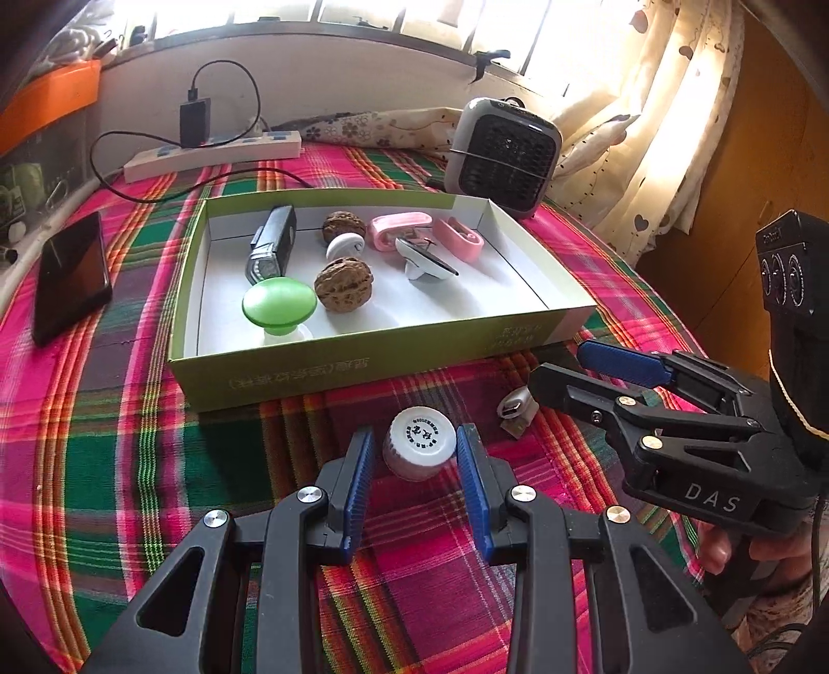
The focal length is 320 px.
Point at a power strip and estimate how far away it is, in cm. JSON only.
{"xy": [213, 156], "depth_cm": 28.7}
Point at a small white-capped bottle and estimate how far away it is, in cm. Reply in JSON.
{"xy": [418, 446], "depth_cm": 11.5}
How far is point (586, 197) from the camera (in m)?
0.656
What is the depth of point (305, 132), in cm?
39.5
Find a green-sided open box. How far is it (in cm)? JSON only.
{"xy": [363, 363], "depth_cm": 13.5}
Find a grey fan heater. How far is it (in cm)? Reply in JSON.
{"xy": [503, 156], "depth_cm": 28.4}
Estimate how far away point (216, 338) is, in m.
0.140
